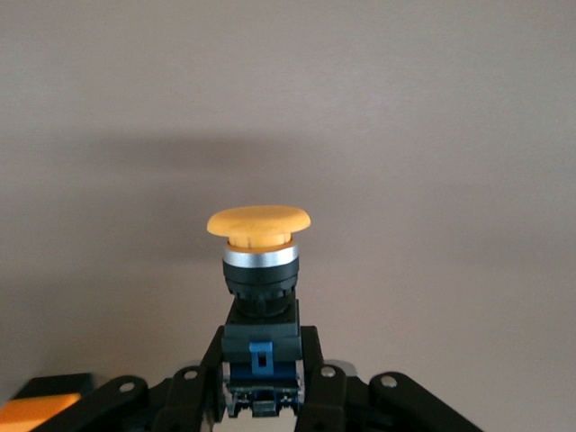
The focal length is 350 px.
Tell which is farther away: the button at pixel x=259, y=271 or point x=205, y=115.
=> Point x=205, y=115 is more distant.
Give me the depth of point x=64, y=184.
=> About 33.1cm.
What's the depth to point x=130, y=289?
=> I'd estimate 36.2cm.
